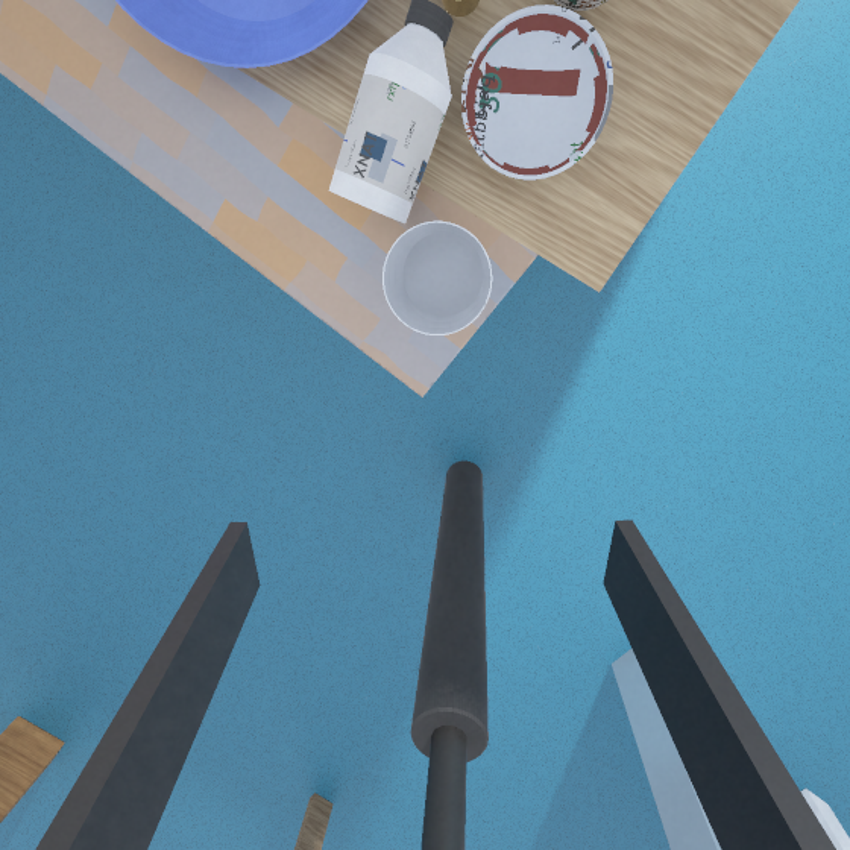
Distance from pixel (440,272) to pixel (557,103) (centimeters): 14.4
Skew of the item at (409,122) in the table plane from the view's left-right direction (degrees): 68
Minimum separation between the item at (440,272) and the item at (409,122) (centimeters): 1.1
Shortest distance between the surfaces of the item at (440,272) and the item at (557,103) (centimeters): 4.7
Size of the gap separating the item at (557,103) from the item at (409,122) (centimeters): 0.7
